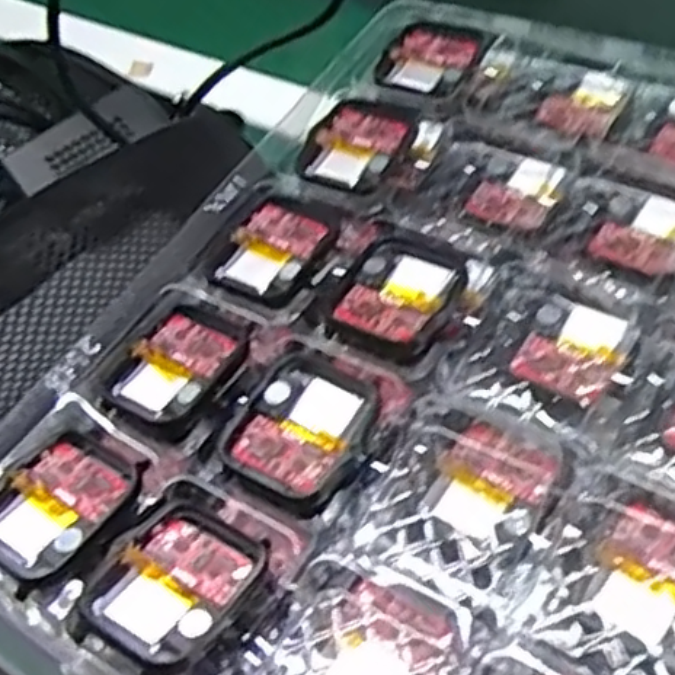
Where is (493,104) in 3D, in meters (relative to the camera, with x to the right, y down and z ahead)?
(0.062, -0.092, 0.342)

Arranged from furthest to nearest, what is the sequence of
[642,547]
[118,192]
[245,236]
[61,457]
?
[118,192]
[245,236]
[61,457]
[642,547]

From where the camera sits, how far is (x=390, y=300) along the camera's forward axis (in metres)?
0.282

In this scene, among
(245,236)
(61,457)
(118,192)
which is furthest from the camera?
(118,192)

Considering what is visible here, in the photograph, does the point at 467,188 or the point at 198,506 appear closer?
the point at 198,506

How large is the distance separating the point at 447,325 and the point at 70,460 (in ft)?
0.399

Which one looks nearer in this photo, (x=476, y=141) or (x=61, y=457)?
(x=61, y=457)

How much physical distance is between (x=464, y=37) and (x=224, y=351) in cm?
17.2

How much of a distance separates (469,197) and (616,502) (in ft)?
0.423

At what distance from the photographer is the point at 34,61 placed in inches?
18.33

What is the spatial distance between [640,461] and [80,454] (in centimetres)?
16.4

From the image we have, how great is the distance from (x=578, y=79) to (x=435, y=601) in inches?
8.78

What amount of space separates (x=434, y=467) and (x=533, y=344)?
0.053 meters

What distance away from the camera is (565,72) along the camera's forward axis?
35.4 cm

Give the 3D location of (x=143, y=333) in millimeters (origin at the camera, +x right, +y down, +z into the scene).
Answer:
(-65, -1, 294)

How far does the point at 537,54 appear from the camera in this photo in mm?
361

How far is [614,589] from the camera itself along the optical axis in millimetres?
235

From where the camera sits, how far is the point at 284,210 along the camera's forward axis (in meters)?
0.318

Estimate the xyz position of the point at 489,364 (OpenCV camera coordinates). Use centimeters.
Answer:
(4.7, 0.8, 27.3)

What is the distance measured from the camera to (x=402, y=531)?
24.4 cm

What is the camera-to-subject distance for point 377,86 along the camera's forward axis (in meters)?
0.349

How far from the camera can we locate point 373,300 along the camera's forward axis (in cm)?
28.4
